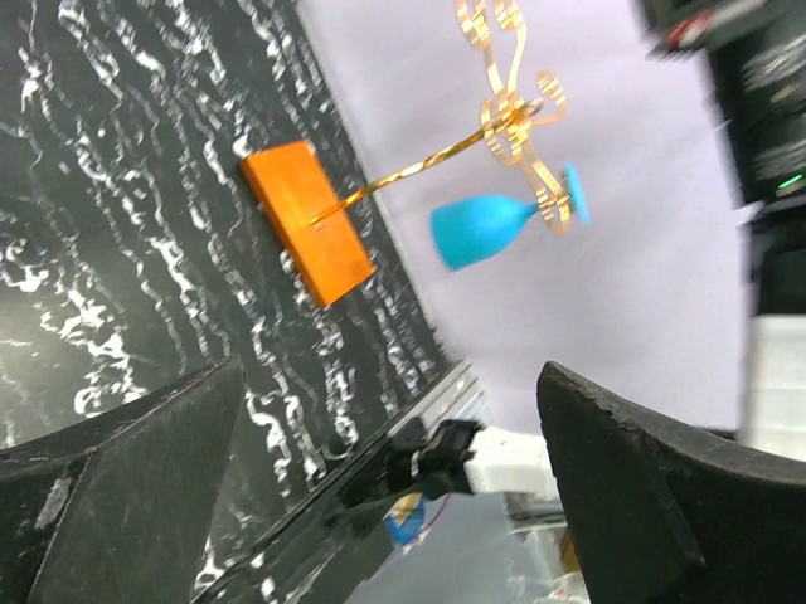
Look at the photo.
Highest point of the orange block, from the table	2.2 cm
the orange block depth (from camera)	64.6 cm
